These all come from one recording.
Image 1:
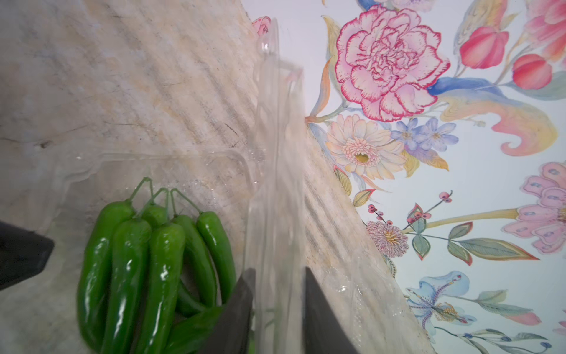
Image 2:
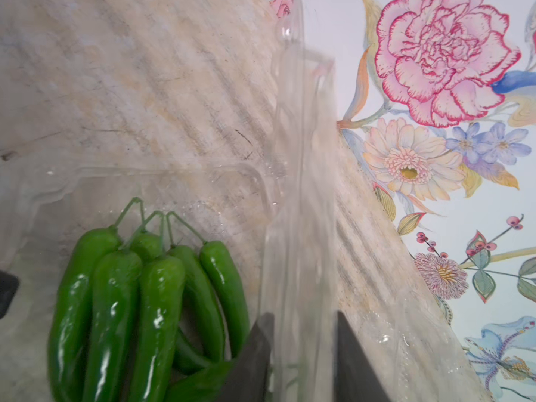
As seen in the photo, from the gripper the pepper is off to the left.
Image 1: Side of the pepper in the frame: left.
